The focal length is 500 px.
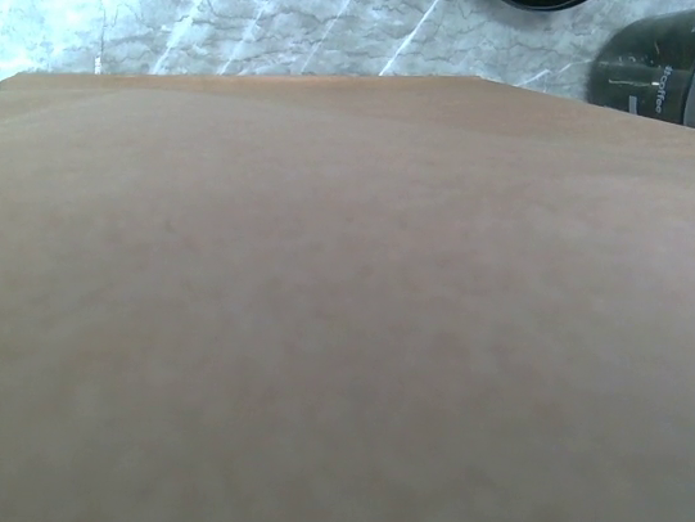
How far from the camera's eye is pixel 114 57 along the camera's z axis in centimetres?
26.1

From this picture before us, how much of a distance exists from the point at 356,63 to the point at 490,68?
8.4cm

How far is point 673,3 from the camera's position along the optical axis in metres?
0.321

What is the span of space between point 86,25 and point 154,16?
3.4 cm

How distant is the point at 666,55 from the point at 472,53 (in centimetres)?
9.9

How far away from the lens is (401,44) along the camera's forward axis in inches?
11.53

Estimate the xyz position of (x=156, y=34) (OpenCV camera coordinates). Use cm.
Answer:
(-10.0, -11.9, 26.1)

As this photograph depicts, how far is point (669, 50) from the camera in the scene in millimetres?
265

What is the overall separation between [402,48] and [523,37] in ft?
0.249

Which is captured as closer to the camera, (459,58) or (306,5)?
(306,5)

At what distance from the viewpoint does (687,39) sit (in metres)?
0.256

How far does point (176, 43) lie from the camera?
265 mm

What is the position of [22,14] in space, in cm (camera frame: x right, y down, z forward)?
(-16.1, -12.2, 24.4)

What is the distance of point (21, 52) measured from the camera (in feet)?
0.820

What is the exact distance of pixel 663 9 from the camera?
321 mm

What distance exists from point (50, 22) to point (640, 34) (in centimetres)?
31.9

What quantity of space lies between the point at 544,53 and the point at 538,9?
0.184 ft

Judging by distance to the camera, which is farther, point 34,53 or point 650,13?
point 650,13

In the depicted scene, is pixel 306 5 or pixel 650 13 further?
pixel 650 13

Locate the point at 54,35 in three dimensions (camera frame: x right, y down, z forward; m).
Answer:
(-0.149, -0.115, 0.250)

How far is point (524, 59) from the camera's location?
31.4 centimetres
